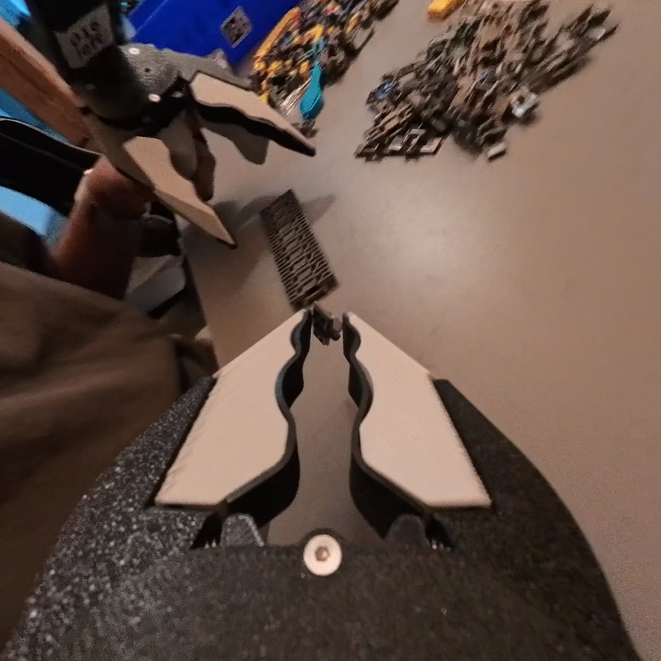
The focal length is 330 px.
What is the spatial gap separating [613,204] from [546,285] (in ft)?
0.17

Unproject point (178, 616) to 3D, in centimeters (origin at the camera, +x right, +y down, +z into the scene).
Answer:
(-2.1, 4.0, 4.3)

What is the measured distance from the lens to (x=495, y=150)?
20.8 centimetres

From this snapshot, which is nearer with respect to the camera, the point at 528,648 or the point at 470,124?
the point at 528,648

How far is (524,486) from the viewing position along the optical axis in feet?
0.21

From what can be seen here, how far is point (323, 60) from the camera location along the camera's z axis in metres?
0.35

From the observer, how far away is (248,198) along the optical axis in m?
0.34

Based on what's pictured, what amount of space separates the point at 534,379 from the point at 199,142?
1.034ft

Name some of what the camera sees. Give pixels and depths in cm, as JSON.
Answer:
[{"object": "small dark link", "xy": [323, 325], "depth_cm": 15.3}]

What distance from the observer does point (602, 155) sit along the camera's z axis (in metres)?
0.18

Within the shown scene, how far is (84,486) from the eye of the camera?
19.4cm

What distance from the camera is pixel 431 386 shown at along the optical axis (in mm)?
92

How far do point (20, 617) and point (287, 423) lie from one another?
19.1 centimetres

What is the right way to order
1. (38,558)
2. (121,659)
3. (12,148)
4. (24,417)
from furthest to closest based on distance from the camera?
(12,148)
(24,417)
(38,558)
(121,659)

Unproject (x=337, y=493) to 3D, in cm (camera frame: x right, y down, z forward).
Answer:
(0.3, 8.4, 16.4)

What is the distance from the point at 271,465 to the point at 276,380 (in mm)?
29

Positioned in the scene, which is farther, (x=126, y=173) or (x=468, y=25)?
(x=468, y=25)

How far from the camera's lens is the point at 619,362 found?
0.437 ft
